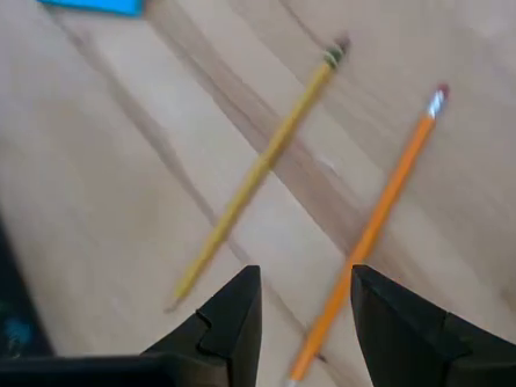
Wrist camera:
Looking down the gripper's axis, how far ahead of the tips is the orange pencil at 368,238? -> It's 3.3 in.
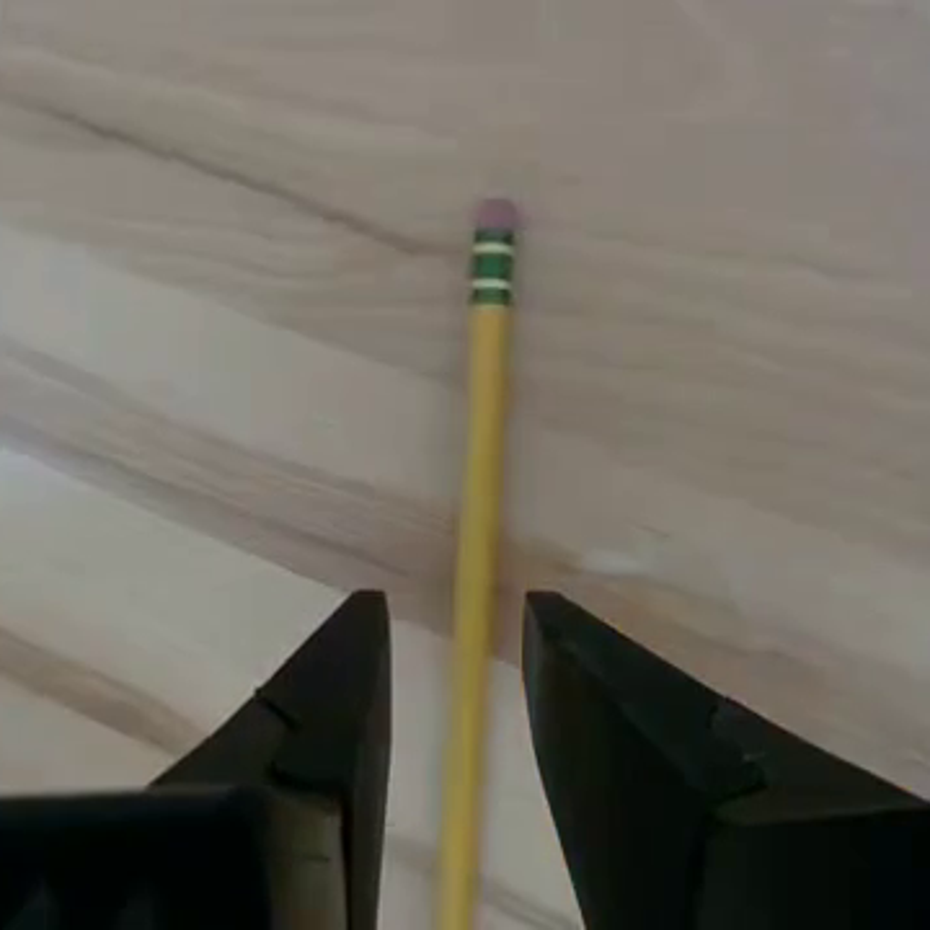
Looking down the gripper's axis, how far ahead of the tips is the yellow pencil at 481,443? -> It's 2.1 in.
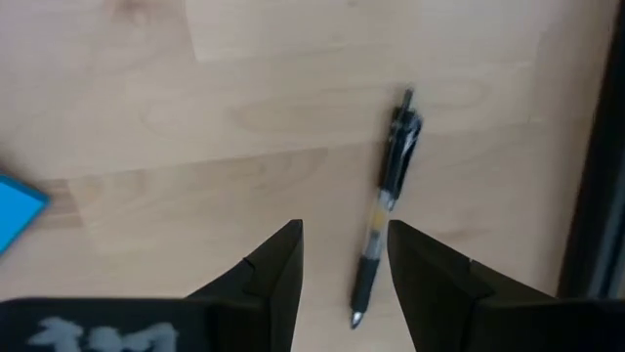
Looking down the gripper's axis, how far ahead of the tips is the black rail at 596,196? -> It's 2.5 in.
